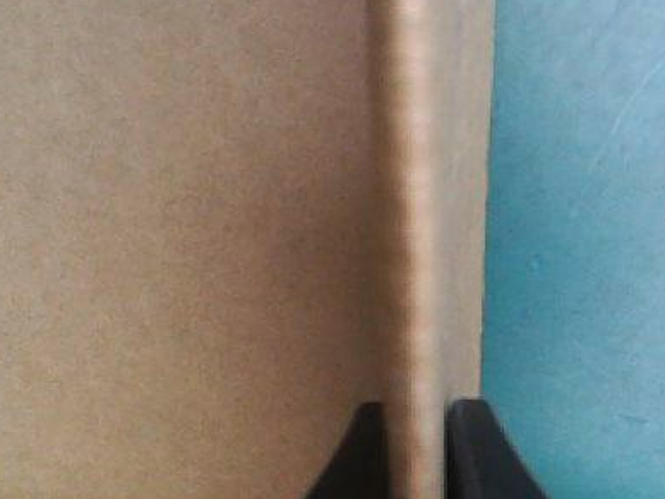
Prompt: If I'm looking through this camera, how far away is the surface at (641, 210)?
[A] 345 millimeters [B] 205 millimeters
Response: B

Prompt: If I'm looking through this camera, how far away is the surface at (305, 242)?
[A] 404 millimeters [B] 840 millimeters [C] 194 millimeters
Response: C

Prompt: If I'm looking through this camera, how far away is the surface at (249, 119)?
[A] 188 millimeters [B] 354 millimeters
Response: A

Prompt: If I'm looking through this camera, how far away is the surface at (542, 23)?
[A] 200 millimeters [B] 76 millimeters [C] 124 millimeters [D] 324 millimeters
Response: A

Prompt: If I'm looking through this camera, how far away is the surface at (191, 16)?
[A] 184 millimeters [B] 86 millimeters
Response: A

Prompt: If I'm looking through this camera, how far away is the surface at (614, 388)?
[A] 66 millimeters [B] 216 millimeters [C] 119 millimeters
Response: B

